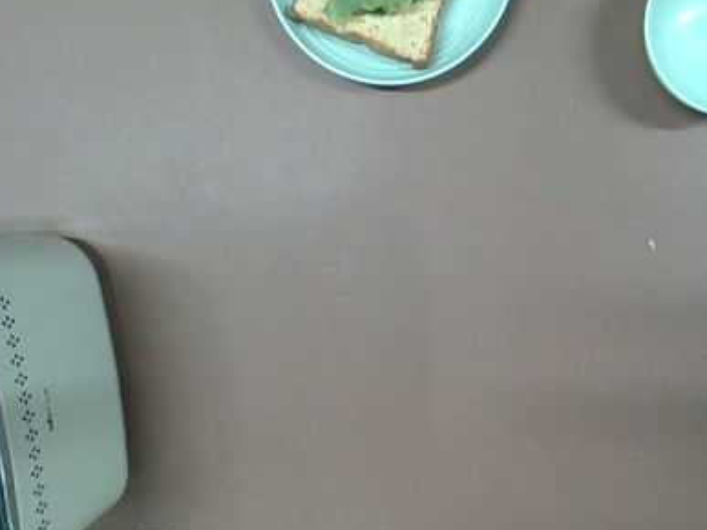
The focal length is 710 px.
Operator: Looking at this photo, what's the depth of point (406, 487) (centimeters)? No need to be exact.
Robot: 61
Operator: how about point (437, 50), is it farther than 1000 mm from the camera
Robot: no
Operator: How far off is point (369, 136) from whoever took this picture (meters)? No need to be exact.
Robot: 0.60
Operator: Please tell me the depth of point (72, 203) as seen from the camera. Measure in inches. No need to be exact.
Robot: 25
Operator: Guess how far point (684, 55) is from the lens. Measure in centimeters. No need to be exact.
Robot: 54
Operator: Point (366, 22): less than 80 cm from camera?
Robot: yes
